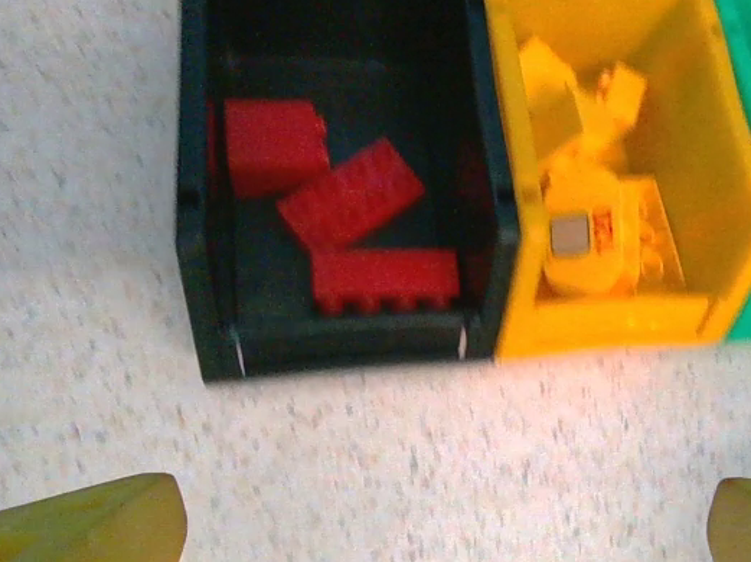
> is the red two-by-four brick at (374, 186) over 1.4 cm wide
yes
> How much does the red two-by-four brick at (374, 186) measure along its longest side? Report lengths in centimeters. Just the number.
6
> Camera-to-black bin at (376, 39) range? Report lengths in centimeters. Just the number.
28
